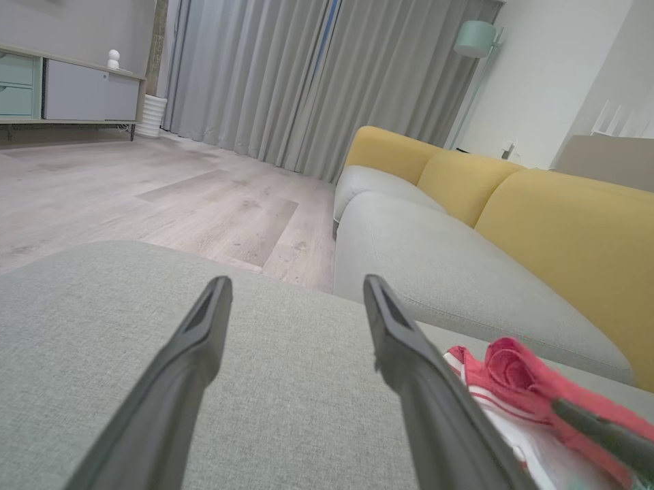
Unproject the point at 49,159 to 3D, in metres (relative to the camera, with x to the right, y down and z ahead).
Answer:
(-1.454, -0.455, 1.602)

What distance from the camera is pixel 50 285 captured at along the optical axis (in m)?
0.28

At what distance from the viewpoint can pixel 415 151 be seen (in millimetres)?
2741

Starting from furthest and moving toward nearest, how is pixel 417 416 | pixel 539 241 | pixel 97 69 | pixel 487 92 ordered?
pixel 487 92 > pixel 97 69 > pixel 539 241 > pixel 417 416

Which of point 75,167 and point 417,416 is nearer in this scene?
point 417,416

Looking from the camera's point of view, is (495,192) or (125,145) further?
(125,145)

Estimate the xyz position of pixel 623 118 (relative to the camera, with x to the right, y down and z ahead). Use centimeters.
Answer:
(138.2, -59.3, 164.5)

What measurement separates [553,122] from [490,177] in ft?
1.80

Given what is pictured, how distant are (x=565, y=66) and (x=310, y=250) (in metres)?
1.73

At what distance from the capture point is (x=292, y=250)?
1545 millimetres

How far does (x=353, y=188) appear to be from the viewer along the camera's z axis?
5.990 ft

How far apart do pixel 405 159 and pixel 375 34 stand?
1.45 m

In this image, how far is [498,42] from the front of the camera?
9.997 feet

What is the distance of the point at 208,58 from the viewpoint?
334.4cm

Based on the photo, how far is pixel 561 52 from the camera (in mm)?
2020

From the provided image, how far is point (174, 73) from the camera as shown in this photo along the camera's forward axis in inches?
133.06

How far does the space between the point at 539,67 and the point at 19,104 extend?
2.97 meters

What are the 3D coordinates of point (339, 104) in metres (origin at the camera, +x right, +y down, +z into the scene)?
(0.120, -1.440, 3.489)

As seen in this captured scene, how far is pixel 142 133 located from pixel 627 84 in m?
3.27

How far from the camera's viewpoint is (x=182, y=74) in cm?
338.0

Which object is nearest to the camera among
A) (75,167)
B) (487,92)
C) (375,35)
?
(75,167)

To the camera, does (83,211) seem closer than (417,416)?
No

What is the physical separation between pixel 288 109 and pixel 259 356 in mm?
3590
